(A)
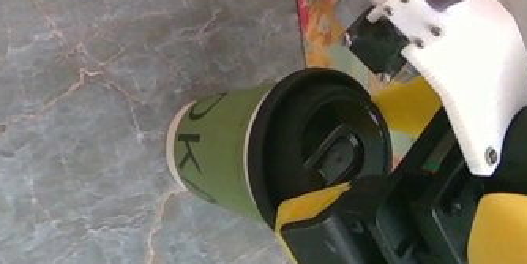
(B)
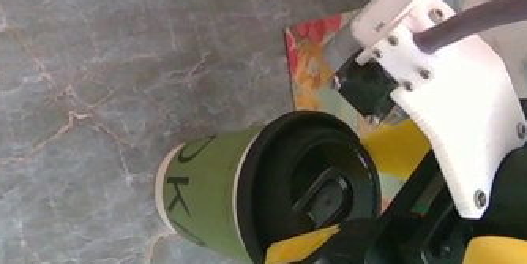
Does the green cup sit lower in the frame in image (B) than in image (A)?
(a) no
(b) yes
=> b
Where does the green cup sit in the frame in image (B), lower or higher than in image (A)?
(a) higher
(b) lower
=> b
